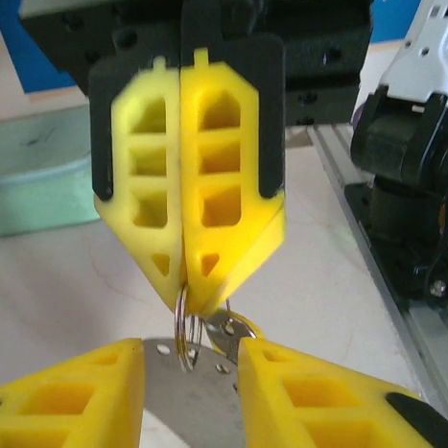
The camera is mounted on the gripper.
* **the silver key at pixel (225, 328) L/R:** Right.
